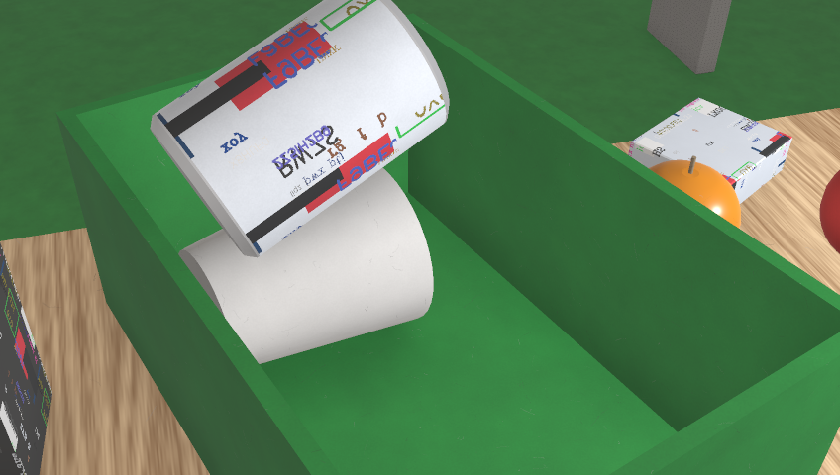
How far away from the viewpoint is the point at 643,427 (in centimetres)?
43.6

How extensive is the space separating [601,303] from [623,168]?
78 millimetres

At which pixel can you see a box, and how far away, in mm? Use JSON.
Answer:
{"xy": [716, 144], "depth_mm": 587}

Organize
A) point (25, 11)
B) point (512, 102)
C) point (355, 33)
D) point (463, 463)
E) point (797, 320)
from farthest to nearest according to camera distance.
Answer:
point (25, 11), point (512, 102), point (463, 463), point (355, 33), point (797, 320)

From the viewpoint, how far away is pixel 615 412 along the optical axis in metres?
0.444

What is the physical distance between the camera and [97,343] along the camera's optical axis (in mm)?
478

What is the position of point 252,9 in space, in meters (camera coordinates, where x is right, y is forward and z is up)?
(-0.490, 2.683, 0.666)

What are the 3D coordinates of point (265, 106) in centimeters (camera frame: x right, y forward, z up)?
(-6.1, 36.1, 5.2)

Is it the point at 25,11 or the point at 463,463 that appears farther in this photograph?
the point at 25,11

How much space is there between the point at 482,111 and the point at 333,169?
13.0 centimetres

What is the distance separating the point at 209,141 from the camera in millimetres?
357

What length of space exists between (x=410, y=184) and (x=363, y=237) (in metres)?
0.154

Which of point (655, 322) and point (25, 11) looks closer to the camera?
point (655, 322)

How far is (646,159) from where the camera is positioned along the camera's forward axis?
1.927ft

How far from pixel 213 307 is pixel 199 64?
7.224 feet

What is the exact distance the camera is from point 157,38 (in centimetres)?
253.0

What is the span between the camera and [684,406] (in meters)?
0.423

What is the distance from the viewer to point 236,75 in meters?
0.371
